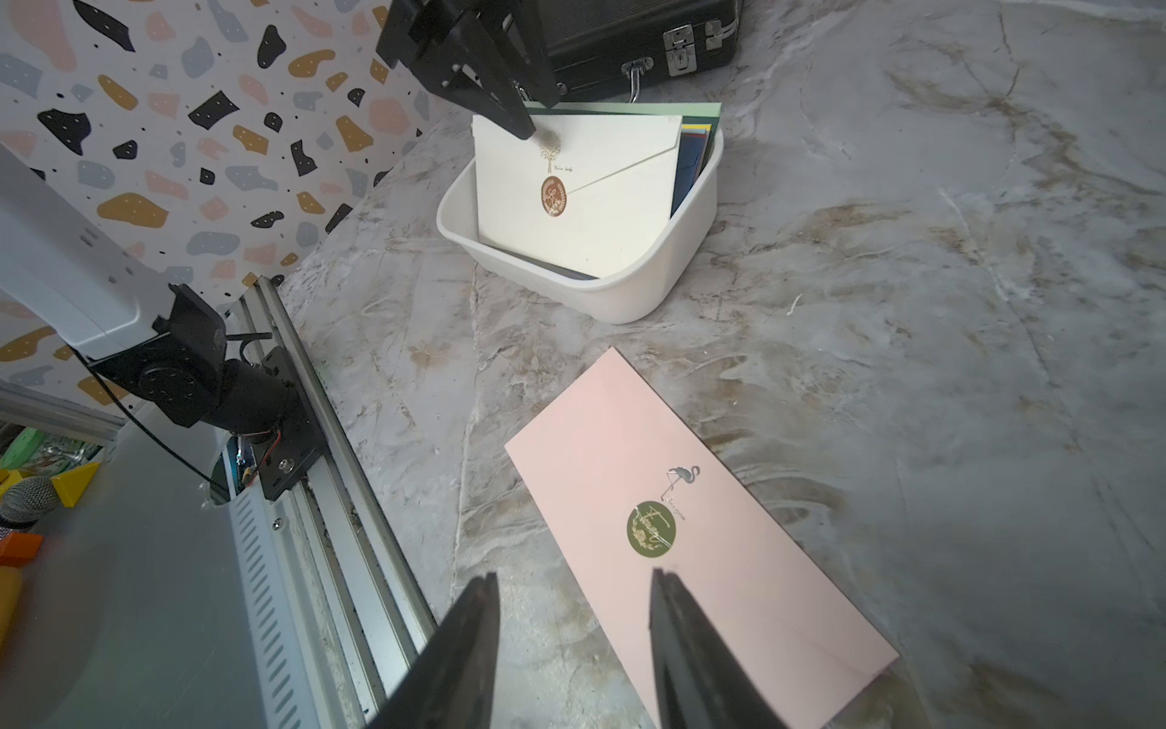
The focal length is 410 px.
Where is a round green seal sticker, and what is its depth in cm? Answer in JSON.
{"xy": [650, 522], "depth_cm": 24.5}
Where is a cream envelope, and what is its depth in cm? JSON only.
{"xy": [577, 186], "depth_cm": 33.7}
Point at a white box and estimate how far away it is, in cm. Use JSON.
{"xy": [621, 297], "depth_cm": 27.9}
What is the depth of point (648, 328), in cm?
31.1
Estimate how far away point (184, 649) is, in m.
0.352
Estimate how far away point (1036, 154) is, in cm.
25.3
